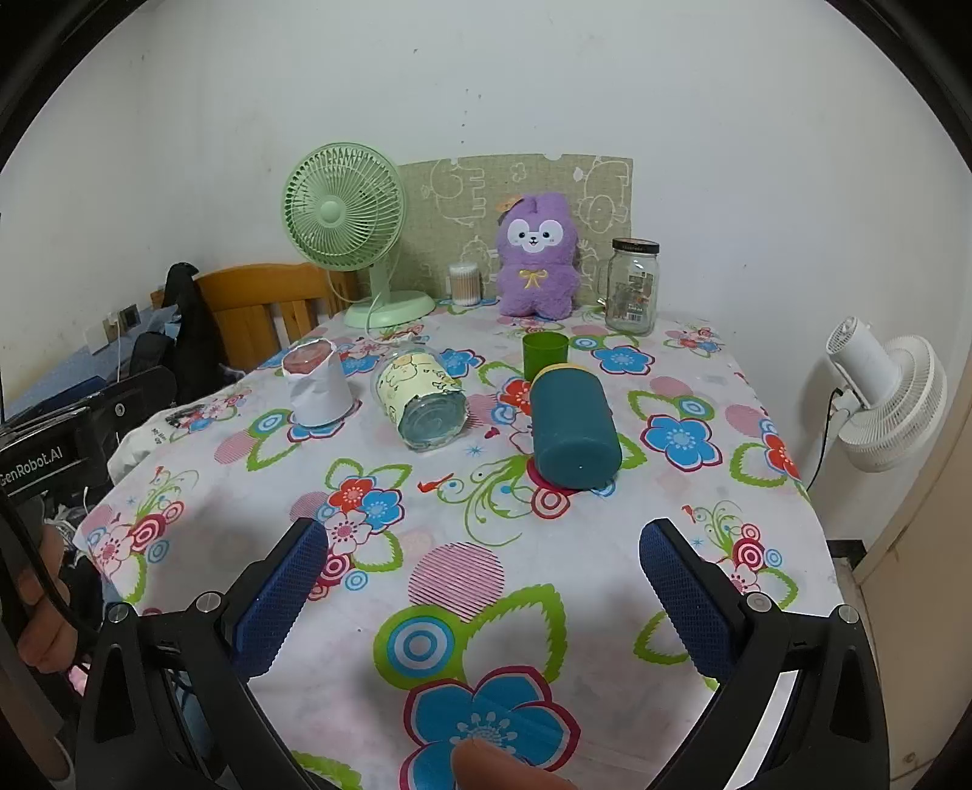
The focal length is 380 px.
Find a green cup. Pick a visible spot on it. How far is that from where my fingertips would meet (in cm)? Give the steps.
Where the fingertips would meet: pixel (486, 518), depth ≈ 12.9 cm
Green cup: pixel (545, 349), depth ≈ 38.9 cm
Ahead = object depth - fingertip depth = 38.9 - 12.9 = 26.0 cm
Right of the fingertips ≈ 6.4 cm
Down from the fingertips ≈ -10.6 cm
Total distance = √(ahead² + right² + down²) = √(26.0² + 6.4² + (-10.6)²) = 28.8 cm
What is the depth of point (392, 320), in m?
0.62
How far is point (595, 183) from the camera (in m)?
0.54
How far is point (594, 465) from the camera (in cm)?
25.5
